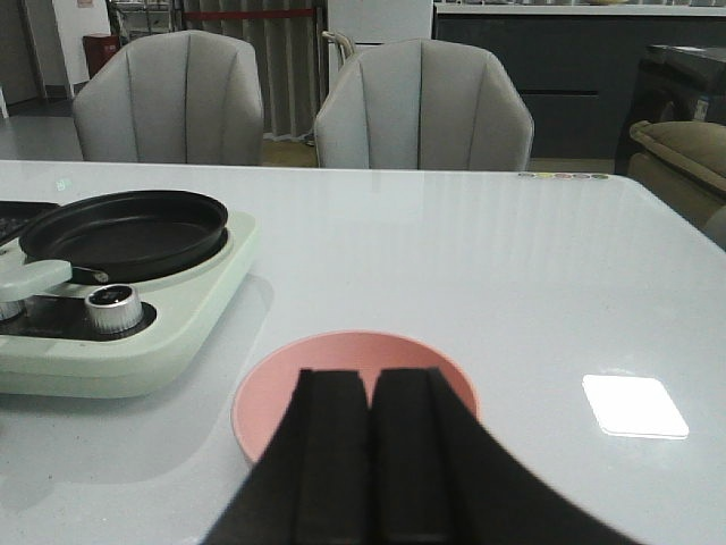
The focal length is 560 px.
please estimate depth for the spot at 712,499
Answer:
32.3 cm
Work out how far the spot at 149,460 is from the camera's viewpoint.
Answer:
34.6 cm
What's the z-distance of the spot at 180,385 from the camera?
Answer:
40.8 cm
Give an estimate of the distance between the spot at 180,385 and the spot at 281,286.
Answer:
16.0 cm
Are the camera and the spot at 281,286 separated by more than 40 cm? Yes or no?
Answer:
yes
